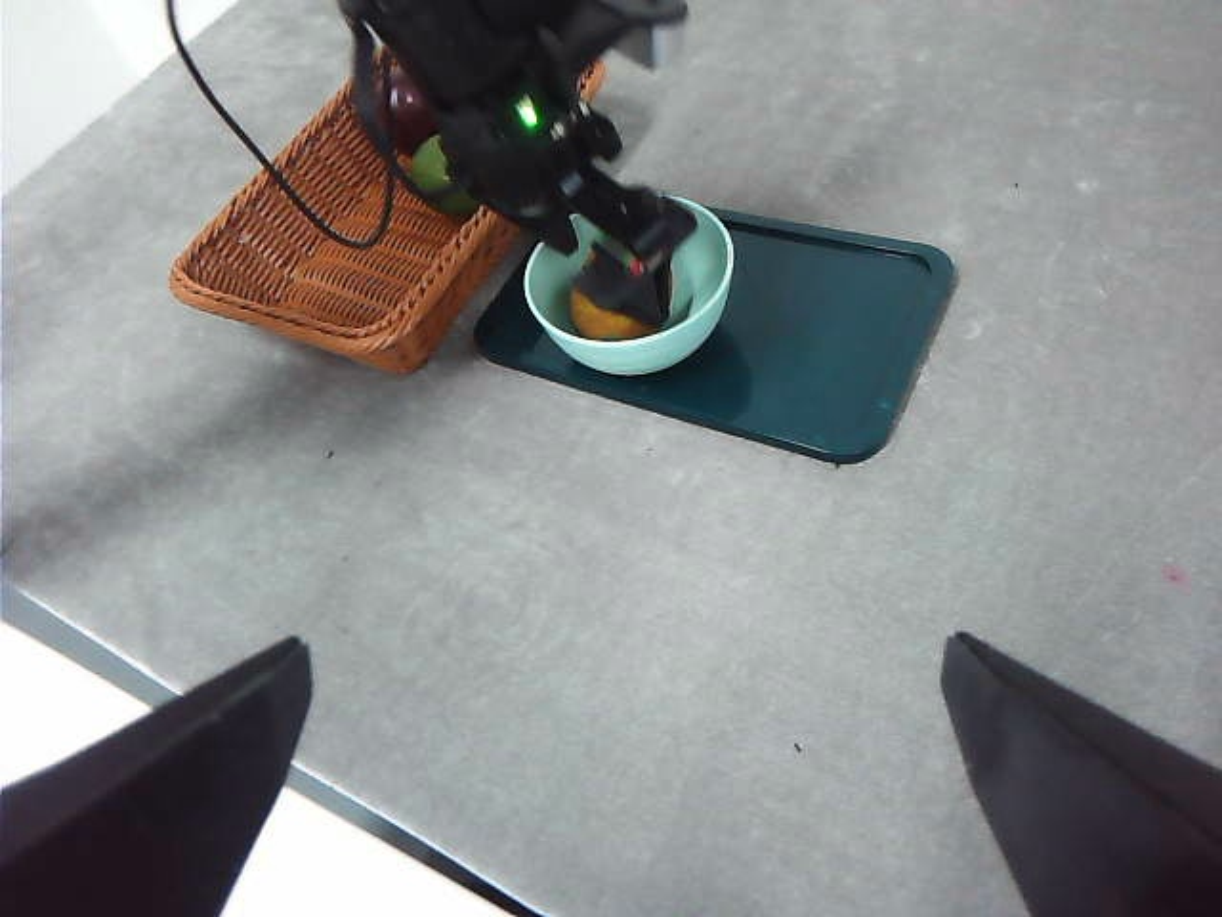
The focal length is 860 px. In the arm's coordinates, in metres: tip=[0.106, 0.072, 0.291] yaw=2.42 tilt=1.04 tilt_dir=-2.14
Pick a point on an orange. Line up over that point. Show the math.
Orange: at (606, 314)
Where the gripper would land: below the picture
Error right in the picture ≈ -0.066 m
Error up in the picture ≈ 0.308 m
Picture right, in the arm's axes = (cos(yaw), sin(yaw)) = (cos(2.42), sin(2.42)) = (-0.751, 0.661)
Picture up, in the arm's axes = (-sin(yaw), cos(yaw)) = (-0.661, -0.751)
Move = error right * picture right + error up * picture up = -0.066 * (-0.751, 0.661) + 0.308 * (-0.661, -0.751) = (-0.154, -0.275) m
Target = tip + move = (0.106, 0.072) + (-0.154, -0.275) = (-0.048, -0.203) m
Length of the move = sqrt((-0.154)^2 + (-0.275)^2) = 0.315 m
Lined up before moving (within 0.02 m)? 0.315 >= 0.02, so no
